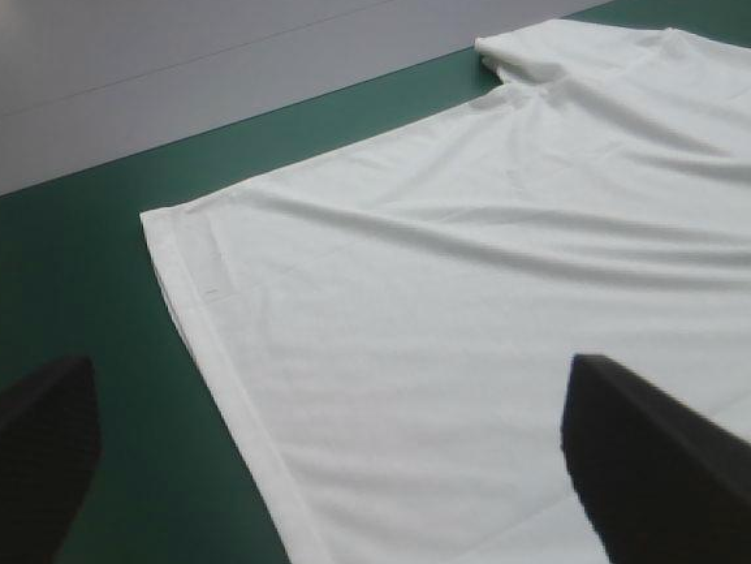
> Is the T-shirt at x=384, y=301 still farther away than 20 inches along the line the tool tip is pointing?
No.
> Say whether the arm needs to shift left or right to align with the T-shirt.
Right.
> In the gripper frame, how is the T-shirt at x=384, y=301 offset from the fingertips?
Right by 1.7 inches / down by 6.0 inches / forward by 13.2 inches.
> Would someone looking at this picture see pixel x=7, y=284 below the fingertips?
No.
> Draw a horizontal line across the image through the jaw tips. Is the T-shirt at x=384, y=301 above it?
Yes.
